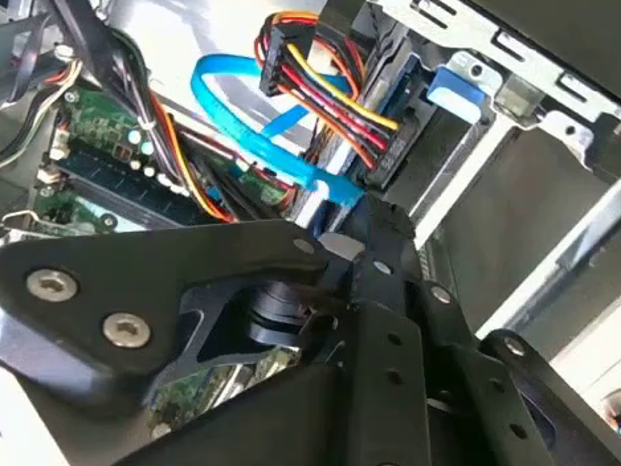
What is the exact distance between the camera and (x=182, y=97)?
336mm

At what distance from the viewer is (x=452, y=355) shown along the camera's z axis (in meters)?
0.101

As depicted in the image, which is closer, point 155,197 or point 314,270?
point 314,270

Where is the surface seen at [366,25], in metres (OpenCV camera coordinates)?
(0.028, -0.102, 0.260)

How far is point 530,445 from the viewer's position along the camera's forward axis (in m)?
0.081

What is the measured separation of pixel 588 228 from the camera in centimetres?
16.5

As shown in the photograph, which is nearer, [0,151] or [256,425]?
[256,425]

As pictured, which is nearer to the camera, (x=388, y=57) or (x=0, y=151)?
(x=388, y=57)

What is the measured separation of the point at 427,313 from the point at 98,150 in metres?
0.282

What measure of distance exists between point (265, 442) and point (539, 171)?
215 millimetres

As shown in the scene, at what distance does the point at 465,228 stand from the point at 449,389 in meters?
0.226

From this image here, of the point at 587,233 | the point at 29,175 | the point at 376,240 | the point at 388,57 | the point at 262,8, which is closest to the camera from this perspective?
the point at 376,240

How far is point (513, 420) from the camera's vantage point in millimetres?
85

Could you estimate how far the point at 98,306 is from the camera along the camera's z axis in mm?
77

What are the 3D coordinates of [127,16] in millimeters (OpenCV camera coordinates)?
(-106, -126, 317)

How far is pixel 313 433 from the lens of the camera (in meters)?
0.076

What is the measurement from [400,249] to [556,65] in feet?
0.218

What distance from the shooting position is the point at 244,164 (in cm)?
28.7

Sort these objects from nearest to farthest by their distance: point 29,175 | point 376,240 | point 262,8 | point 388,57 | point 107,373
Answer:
point 107,373, point 376,240, point 388,57, point 262,8, point 29,175

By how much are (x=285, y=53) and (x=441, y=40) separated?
0.164 ft

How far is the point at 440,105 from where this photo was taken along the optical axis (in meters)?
0.165

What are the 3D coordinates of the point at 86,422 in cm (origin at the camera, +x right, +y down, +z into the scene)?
(-3.0, 2.6, 7.1)

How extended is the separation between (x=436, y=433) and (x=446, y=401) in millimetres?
13
